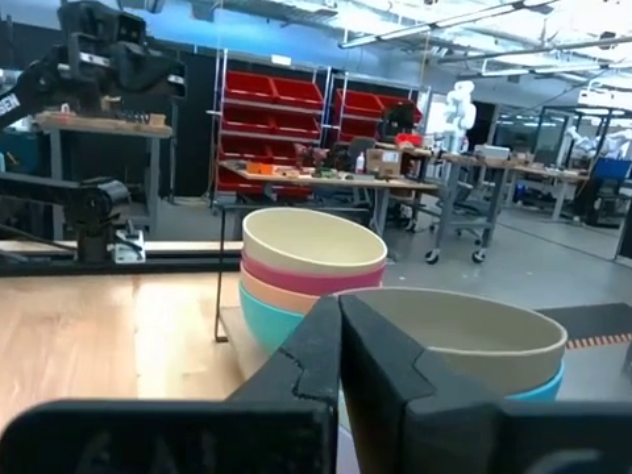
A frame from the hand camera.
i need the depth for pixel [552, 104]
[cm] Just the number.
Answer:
582
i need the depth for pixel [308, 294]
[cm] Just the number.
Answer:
38
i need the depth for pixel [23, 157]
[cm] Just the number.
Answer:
241
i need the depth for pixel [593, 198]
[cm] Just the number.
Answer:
590
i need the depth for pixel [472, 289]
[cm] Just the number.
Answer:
327
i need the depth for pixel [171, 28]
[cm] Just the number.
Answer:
462
